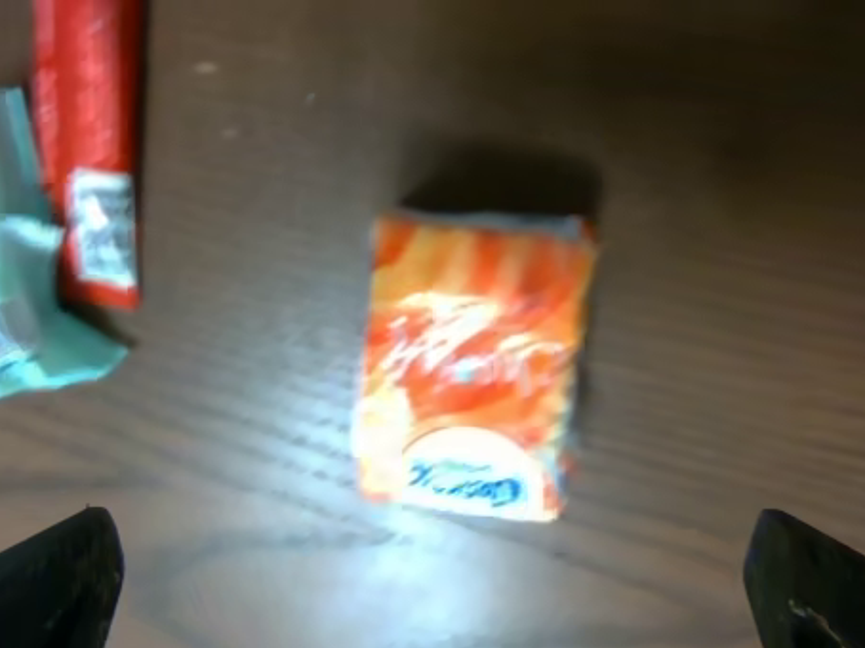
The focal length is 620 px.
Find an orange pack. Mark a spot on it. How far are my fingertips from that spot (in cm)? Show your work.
Where the fingertips would meet: pixel (425, 567), depth ≈ 9.5 cm
Orange pack: pixel (481, 277), depth ≈ 13.9 cm
Ahead = object depth - fingertip depth = 13.9 - 9.5 = 4.4 cm
Right of the fingertips ≈ 1.2 cm
Down from the fingertips ≈ -4.9 cm
Distance = √(ahead² + right² + down²) = √(4.4² + 1.2² + (-4.9)²) = 6.7 cm
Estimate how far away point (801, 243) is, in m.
0.157
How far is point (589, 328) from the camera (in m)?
0.169
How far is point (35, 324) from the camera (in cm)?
17.1
